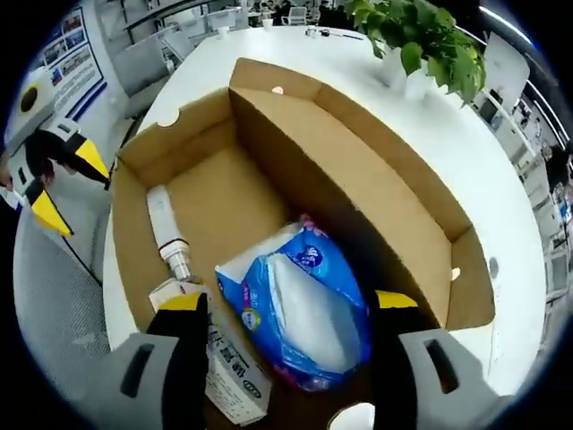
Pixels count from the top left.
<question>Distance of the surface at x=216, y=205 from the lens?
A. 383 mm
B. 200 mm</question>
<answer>B</answer>
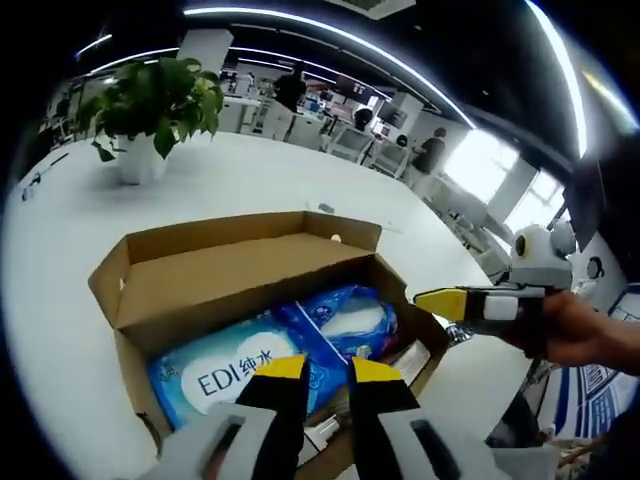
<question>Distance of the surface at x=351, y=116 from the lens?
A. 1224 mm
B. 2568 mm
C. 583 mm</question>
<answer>B</answer>
